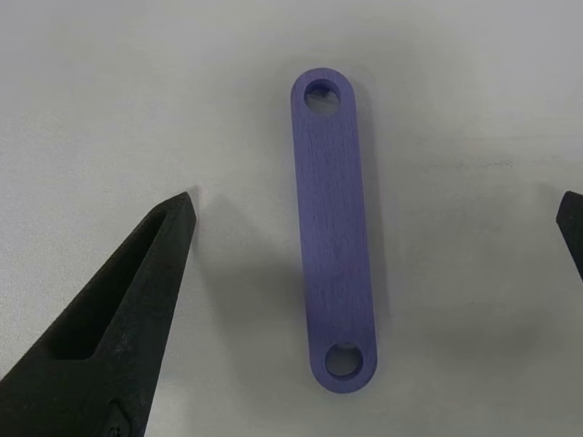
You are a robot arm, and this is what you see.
I'd like to know the width of the purple strip.
Answer: 1.7 cm
Give the true size of the purple strip along its longest axis.
Answer: 8.8 cm
